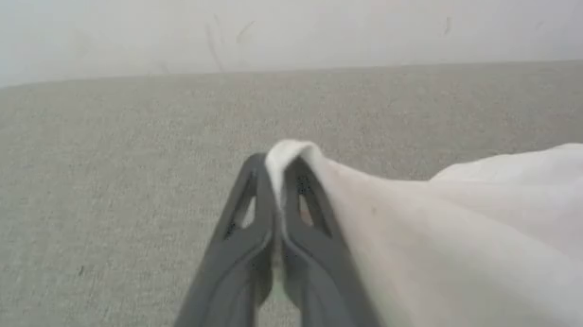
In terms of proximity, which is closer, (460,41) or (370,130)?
(370,130)

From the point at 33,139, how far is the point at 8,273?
130mm

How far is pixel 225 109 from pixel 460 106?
178 mm

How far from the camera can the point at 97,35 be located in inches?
19.13

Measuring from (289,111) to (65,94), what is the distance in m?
0.207

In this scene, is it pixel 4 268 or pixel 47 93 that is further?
pixel 47 93

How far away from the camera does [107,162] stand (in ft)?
1.058

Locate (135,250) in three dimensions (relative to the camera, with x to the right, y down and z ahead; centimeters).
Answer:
(-8.5, 4.7, 26.1)

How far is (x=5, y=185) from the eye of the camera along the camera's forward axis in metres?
0.312

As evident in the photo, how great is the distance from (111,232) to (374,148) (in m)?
0.169

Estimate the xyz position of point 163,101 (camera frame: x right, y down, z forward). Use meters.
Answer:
(-0.106, -0.051, 0.379)

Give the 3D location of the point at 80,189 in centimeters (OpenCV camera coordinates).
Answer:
(-13.6, 1.6, 30.4)

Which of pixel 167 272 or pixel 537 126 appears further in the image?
pixel 537 126

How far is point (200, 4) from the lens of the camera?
1.540 feet

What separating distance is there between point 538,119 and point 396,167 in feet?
0.386

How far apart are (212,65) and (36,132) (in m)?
0.212

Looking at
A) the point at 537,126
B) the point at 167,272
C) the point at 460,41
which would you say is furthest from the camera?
the point at 460,41

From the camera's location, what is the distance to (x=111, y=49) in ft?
1.636

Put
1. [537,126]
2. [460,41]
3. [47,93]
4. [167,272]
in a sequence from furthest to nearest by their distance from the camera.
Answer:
[460,41] > [47,93] > [537,126] > [167,272]

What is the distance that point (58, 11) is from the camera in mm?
463

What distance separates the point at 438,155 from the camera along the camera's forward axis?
0.981 feet

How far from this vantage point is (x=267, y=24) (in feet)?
1.614

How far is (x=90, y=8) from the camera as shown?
46.4 centimetres
